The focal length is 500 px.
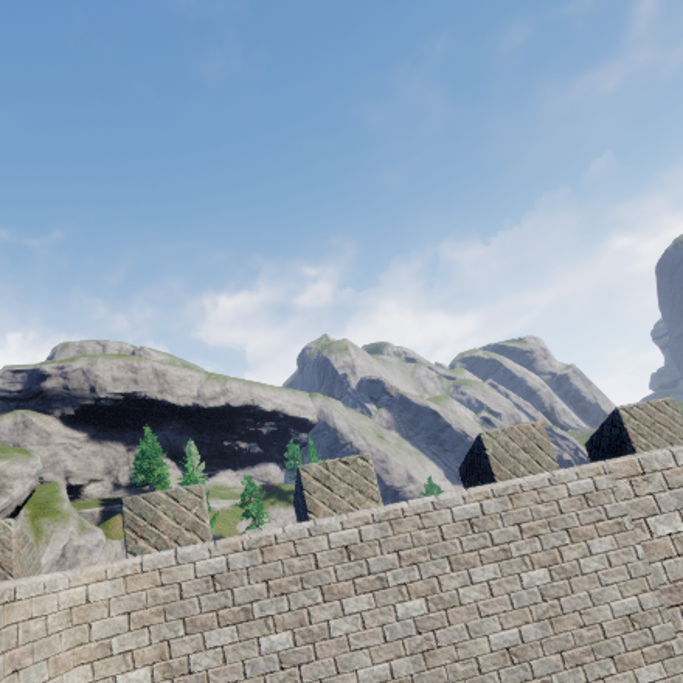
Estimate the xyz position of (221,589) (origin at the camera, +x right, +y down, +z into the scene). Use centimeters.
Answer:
(-96, 197, 371)

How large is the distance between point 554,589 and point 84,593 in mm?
3829

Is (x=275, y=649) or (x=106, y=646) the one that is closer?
(x=106, y=646)

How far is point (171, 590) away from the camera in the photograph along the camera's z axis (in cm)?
361

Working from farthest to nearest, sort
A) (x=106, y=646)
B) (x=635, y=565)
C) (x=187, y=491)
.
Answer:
(x=187, y=491) → (x=635, y=565) → (x=106, y=646)

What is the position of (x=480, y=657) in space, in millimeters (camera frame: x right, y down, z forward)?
(1093, 2562, 3984)

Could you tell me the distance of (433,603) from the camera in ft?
13.3

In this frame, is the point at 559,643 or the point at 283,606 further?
the point at 559,643

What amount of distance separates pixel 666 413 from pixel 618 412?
1.03m

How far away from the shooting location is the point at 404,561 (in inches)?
163

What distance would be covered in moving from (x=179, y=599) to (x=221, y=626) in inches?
15.0

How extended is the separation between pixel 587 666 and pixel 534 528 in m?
1.11

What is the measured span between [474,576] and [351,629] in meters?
1.14

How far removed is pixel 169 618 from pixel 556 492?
3.52 meters

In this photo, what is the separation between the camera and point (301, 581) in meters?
3.88

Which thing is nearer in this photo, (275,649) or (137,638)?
(137,638)

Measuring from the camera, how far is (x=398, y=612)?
3961 millimetres

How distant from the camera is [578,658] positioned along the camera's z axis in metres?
4.17

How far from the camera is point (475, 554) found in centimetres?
430

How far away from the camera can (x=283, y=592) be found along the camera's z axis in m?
3.81

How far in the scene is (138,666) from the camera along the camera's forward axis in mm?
3319

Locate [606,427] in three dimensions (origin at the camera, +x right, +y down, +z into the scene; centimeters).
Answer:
(529, 183, 1071)

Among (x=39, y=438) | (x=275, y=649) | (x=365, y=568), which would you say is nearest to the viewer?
(x=275, y=649)
